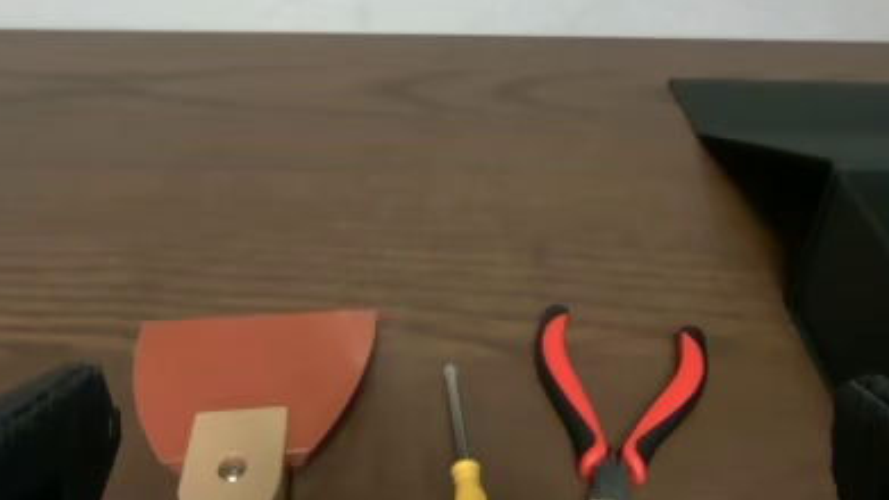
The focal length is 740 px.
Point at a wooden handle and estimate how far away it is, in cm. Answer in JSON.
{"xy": [233, 473], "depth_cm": 25.7}
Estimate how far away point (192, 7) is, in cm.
64.7
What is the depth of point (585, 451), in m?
0.277
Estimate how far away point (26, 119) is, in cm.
49.4
